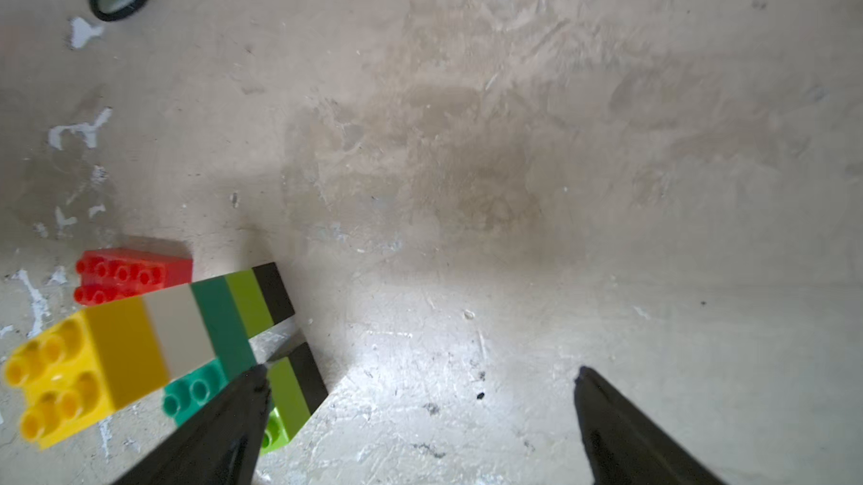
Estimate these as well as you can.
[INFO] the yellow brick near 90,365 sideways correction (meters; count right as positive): -0.10
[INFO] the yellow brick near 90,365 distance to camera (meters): 0.10
